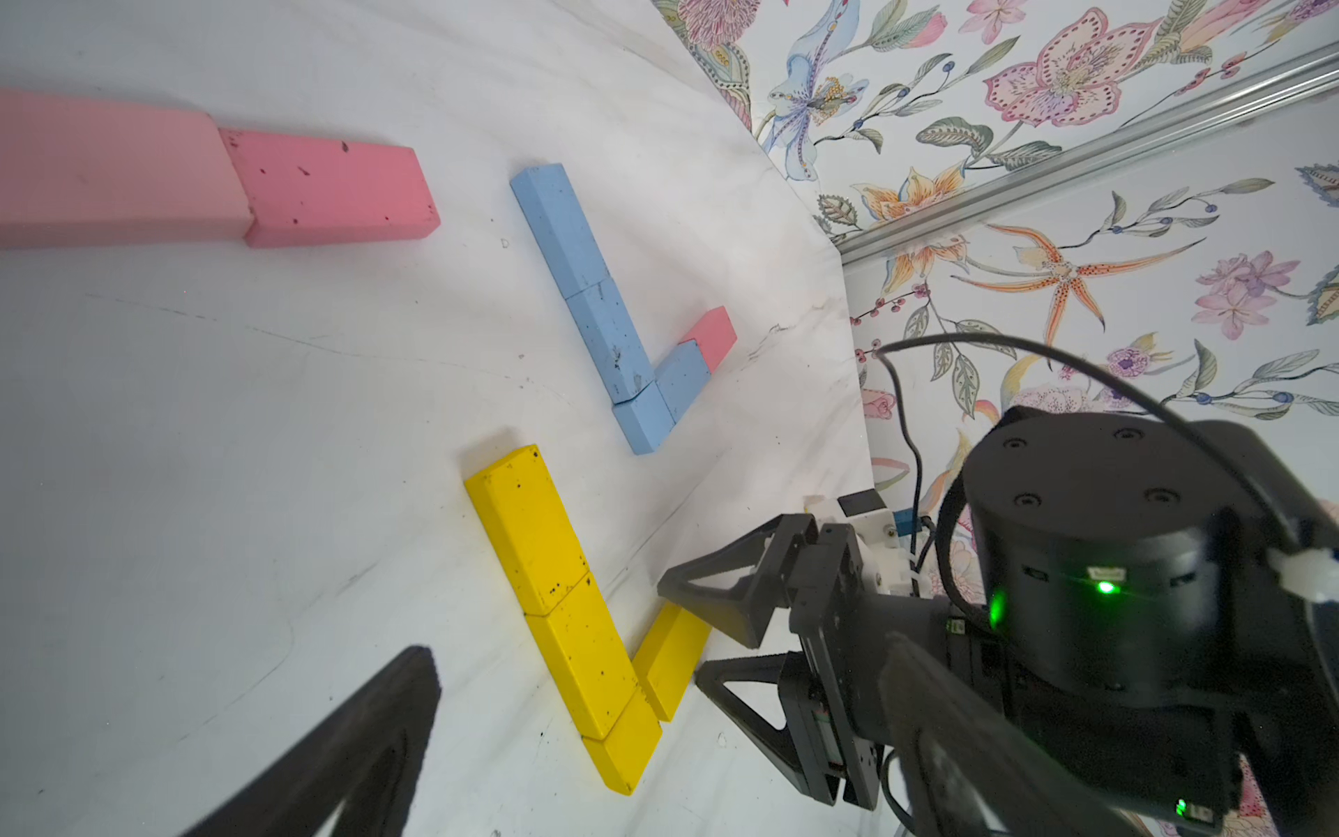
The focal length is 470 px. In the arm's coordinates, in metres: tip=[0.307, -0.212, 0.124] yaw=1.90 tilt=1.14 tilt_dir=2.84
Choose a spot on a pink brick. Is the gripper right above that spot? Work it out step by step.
Pink brick: pixel (713, 333)
Spot straight below the gripper: (402, 641)
Gap right in the picture ≈ 0.181 m
Gap up in the picture ≈ 0.184 m
Picture right, in the arm's axes = (cos(yaw), sin(yaw)) = (cos(1.90), sin(1.90)) = (-0.323, 0.946)
Picture up, in the arm's axes = (-sin(yaw), cos(yaw)) = (-0.946, -0.323)
Move = gap right · picture right + gap up · picture up = 0.181 · (-0.323, 0.946) + 0.184 · (-0.946, -0.323) = (-0.233, 0.112) m
New position = tip + move = (0.307, -0.212) + (-0.233, 0.112) = (0.074, -0.100) m
Distance to move = √((-0.233)² + 0.112²) = 0.259 m
Lined up (within 0.02 m)? 0.259 ≥ 0.02, so no
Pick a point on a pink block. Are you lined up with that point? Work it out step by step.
Pink block: pixel (114, 172)
Spot straight below the gripper: (402, 641)
Gap right in the picture ≈ -0.097 m
Gap up in the picture ≈ 0.105 m
Picture right, in the arm's axes = (cos(yaw), sin(yaw)) = (cos(1.90), sin(1.90)) = (-0.323, 0.946)
Picture up, in the arm's axes = (-sin(yaw), cos(yaw)) = (-0.946, -0.323)
Move = gap right · picture right + gap up · picture up = -0.097 · (-0.323, 0.946) + 0.105 · (-0.946, -0.323) = (-0.068, -0.126) m
New position = tip + move = (0.307, -0.212) + (-0.068, -0.126) = (0.239, -0.338) m
Distance to move = √((-0.068)² + (-0.126)²) = 0.143 m
Lined up (within 0.02 m)? 0.143 ≥ 0.02, so no
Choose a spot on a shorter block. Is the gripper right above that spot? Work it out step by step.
Shorter block: pixel (667, 658)
Spot straight below the gripper: (402, 641)
Gap right in the picture ≈ 0.129 m
Gap up in the picture ≈ -0.015 m
Picture right, in the arm's axes = (cos(yaw), sin(yaw)) = (cos(1.90), sin(1.90)) = (-0.323, 0.946)
Picture up, in the arm's axes = (-sin(yaw), cos(yaw)) = (-0.946, -0.323)
Move = gap right · picture right + gap up · picture up = 0.129 · (-0.323, 0.946) + (-0.015) · (-0.946, -0.323) = (-0.027, 0.127) m
New position = tip + move = (0.307, -0.212) + (-0.027, 0.127) = (0.280, -0.085) m
Distance to move = √((-0.027)² + 0.127²) = 0.130 m
Lined up (within 0.02 m)? 0.130 ≥ 0.02, so no
